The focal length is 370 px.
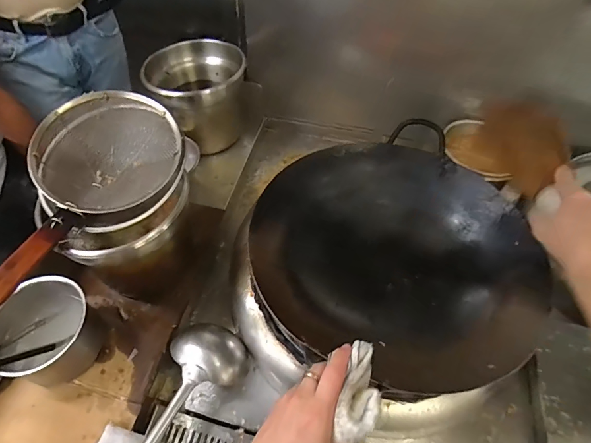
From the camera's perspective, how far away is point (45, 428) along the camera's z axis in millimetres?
530

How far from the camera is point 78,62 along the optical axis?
0.94m

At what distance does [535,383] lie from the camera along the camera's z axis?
0.64 metres

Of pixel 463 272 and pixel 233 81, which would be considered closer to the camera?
pixel 463 272

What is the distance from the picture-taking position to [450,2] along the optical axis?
0.85m

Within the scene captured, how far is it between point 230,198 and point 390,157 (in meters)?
0.37

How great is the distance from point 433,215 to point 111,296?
60.4cm

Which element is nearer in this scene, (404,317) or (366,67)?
(404,317)

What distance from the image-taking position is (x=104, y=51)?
98.2 cm

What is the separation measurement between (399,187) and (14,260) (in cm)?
61.1

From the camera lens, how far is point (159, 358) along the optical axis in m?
0.60

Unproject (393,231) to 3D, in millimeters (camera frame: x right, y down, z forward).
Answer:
(174, 18, 692)

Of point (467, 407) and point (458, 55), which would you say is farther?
point (458, 55)

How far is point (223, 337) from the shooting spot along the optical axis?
639 millimetres

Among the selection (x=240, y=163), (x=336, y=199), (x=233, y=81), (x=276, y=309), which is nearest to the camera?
(x=276, y=309)

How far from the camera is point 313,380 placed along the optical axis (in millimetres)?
367

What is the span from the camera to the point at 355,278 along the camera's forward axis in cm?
65.0

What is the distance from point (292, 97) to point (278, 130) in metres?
0.10

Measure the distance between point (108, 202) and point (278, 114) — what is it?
1.875 ft

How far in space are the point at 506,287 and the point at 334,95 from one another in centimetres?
62.6

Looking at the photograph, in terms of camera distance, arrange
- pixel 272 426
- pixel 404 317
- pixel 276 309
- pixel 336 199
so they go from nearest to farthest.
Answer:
pixel 272 426 → pixel 276 309 → pixel 404 317 → pixel 336 199

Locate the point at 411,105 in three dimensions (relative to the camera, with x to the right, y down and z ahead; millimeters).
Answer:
(287, -293, 971)

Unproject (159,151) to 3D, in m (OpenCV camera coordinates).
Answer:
(-0.229, -0.117, 0.607)
